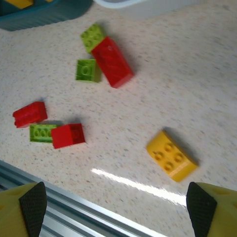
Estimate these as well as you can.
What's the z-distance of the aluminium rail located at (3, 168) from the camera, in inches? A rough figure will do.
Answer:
16 in
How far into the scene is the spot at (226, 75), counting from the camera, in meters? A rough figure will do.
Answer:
0.22 m
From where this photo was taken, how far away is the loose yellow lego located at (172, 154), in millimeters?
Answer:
229 mm
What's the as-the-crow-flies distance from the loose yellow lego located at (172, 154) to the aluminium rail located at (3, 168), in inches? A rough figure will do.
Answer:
14 in
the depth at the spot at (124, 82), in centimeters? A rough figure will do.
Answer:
27 cm
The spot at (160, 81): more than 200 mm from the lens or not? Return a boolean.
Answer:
True
